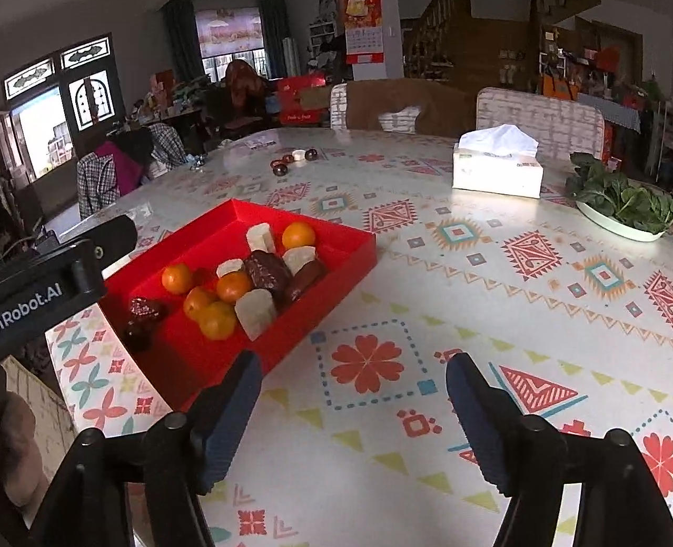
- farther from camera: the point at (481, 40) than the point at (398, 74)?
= yep
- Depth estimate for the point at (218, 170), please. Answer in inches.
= 26.6
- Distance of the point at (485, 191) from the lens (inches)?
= 16.8
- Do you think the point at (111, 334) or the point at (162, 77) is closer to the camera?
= point at (111, 334)
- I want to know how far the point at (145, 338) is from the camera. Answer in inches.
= 10.0
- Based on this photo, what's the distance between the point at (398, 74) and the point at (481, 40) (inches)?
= 62.8
